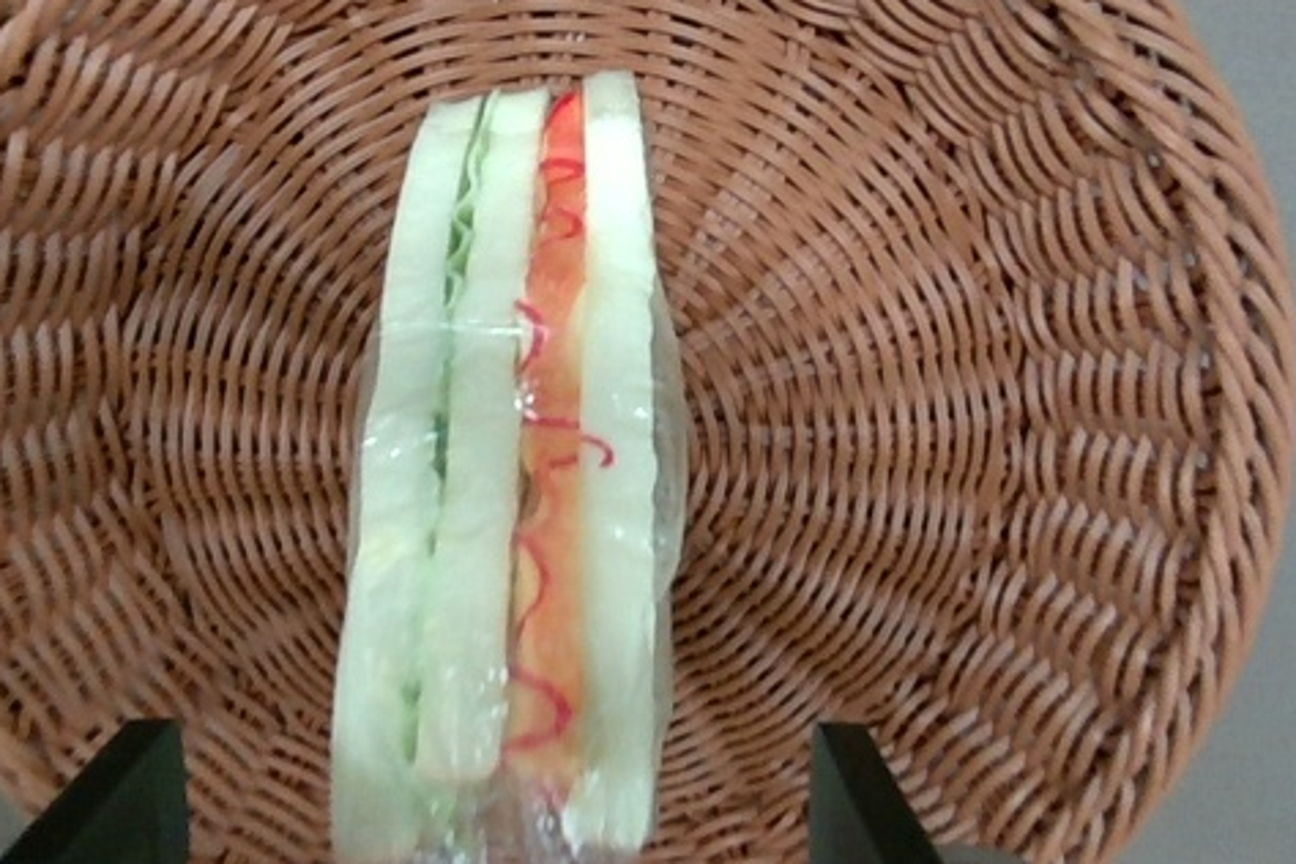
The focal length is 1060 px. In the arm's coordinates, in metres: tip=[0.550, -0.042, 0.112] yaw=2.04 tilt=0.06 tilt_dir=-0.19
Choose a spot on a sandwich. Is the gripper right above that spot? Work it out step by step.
Sandwich: at (512, 523)
Going straight down, the gripper lands at: (505, 739)
Gap right in the image ≈ 0.001 m
Gap up in the image ≈ 0.033 m
Image right, in the arm's axes = (cos(yaw), sin(yaw)) = (cos(2.04), sin(2.04)) = (-0.452, 0.892)
Image up, in the arm's axes = (-sin(yaw), cos(yaw)) = (-0.892, -0.452)
Move = gap right × image right + gap up × image up = 0.001 × (-0.452, 0.892) + 0.033 × (-0.892, -0.452) = (-0.030, -0.014) m
Target = tip + move = (0.550, -0.042) + (-0.030, -0.014) = (0.520, -0.056) m
Distance to move = √((-0.030)² + (-0.014)²) = 0.033 m
Lined up (within 0.02 m)? 0.033 ≥ 0.02, so no
